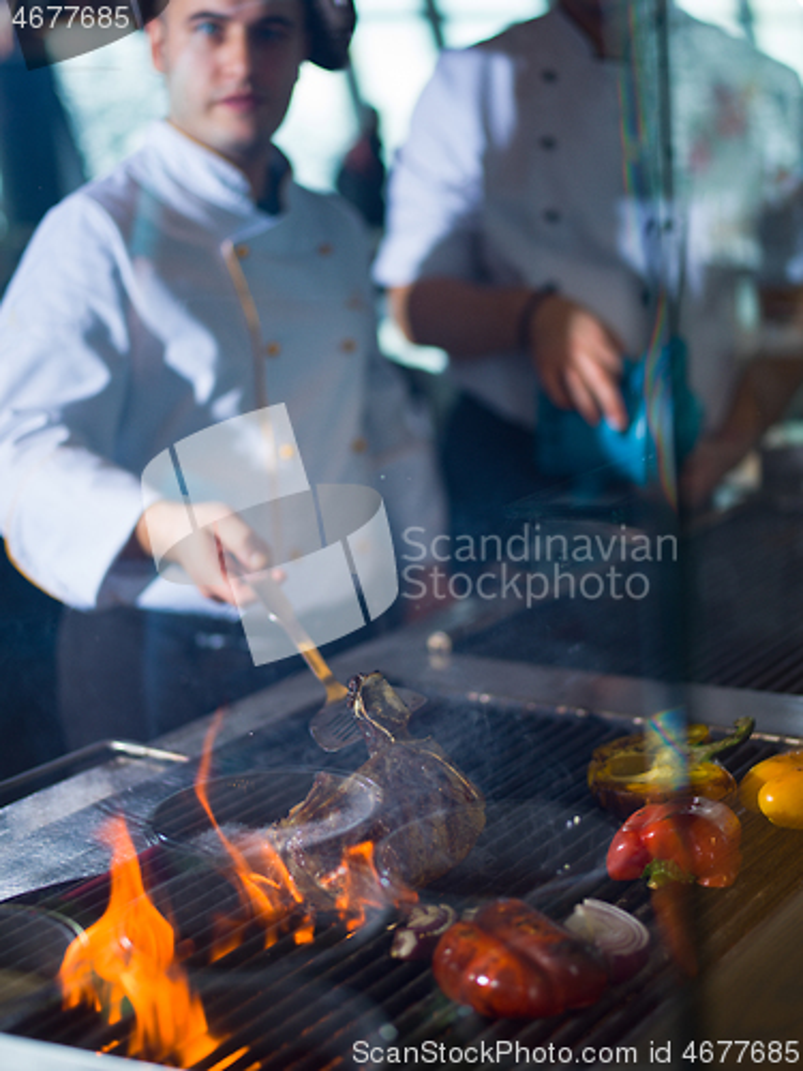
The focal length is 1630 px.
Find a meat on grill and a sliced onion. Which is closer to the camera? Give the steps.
Meat on grill: at (403, 808), depth ≈ 106.8 cm
Sliced onion: at (613, 937), depth ≈ 95.9 cm
Compare the depths: 95.9 < 106.8
Closer: sliced onion
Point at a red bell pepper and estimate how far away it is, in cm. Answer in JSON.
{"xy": [677, 845], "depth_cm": 102.8}
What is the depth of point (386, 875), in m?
1.039
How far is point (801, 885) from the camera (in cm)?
100.7
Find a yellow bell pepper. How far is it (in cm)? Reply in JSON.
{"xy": [662, 770], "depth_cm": 115.3}
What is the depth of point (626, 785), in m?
1.134
